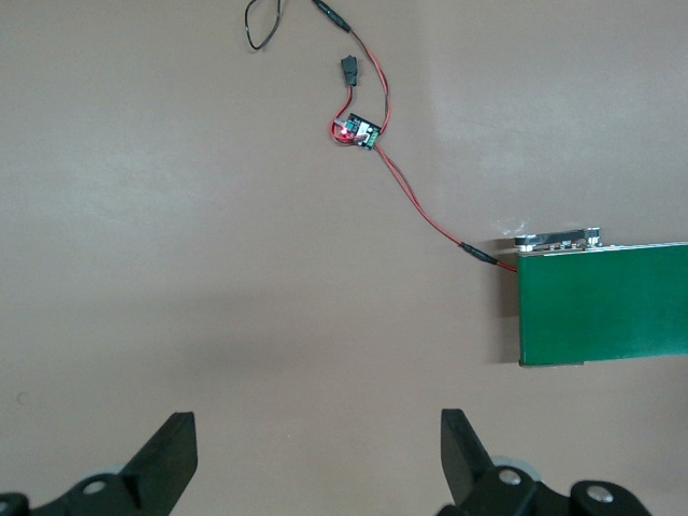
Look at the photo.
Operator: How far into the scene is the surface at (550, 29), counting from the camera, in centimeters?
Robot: 56.6 cm
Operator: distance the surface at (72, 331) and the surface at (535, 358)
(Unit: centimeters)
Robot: 69.4 cm
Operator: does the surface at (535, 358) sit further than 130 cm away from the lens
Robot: No
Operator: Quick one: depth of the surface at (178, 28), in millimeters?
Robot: 585 mm
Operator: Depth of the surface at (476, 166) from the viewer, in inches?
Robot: 23.4 in
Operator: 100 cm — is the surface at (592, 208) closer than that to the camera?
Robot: Yes
